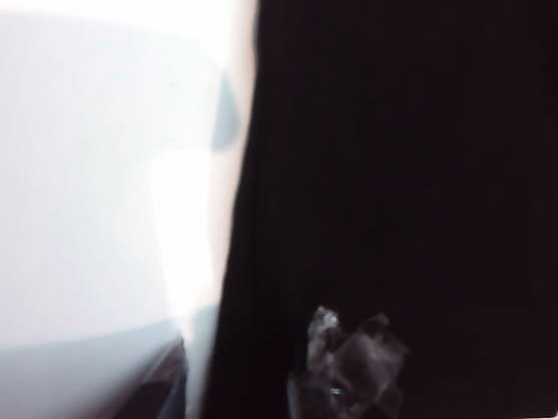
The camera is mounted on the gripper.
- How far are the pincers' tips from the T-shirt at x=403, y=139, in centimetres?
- About 7.6 cm
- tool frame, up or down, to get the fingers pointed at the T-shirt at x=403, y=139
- Up
